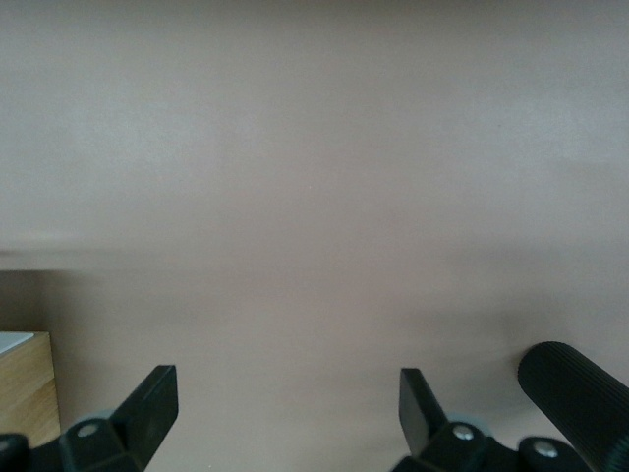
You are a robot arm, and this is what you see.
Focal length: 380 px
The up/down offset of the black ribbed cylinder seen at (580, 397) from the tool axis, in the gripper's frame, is 15 centimeters down.
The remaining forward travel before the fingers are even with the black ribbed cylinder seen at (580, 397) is 25 centimeters.
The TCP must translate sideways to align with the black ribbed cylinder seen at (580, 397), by 31 centimeters to the right.
